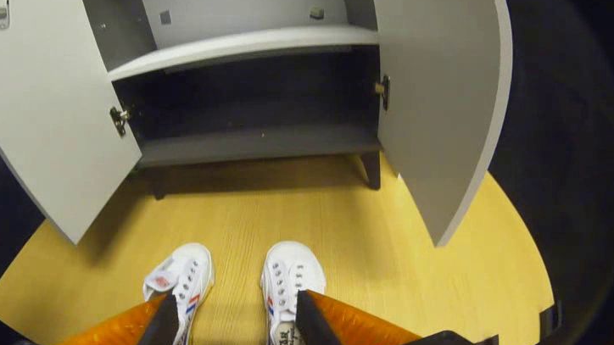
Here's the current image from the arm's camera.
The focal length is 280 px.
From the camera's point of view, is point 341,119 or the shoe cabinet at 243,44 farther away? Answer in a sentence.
The farther one is point 341,119.

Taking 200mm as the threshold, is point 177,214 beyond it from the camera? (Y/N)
Y

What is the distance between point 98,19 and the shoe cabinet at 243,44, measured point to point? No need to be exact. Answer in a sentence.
That's roughly 295mm.

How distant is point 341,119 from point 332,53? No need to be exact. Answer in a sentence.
I get 238mm.

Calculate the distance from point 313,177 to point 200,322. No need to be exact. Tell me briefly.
Somewhere around 394mm.

